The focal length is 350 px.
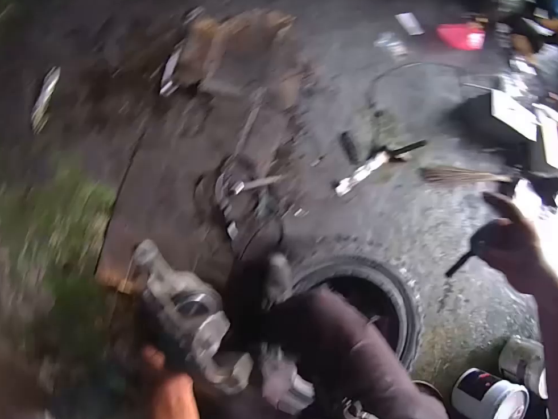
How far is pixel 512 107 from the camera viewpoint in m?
1.515

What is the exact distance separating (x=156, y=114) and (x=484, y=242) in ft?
4.232

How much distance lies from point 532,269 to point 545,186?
2.102 metres

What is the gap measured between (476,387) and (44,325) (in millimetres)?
2185

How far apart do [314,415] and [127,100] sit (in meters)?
1.317

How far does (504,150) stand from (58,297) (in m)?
2.336

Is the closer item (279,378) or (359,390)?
(359,390)

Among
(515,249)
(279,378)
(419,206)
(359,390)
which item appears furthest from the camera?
(419,206)

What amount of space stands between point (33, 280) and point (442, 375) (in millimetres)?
2103

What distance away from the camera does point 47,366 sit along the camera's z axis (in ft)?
3.802

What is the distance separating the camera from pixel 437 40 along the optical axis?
1686 mm

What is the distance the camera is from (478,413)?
1.406 metres

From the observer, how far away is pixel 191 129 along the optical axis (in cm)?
136.1

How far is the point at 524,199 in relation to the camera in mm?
1682

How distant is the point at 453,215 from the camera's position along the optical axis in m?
1.638

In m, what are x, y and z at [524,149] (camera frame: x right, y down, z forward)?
(1.410, -0.420, 1.670)

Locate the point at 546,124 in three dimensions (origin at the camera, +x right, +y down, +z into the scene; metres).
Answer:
(1.586, -0.604, 1.624)

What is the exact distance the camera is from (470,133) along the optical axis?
1633mm

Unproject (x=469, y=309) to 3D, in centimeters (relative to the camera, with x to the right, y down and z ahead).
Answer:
(104.4, 51.5, 165.6)

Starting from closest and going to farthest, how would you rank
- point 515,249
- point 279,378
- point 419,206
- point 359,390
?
point 515,249 < point 359,390 < point 279,378 < point 419,206

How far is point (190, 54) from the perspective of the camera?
1.363 metres

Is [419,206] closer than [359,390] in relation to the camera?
No
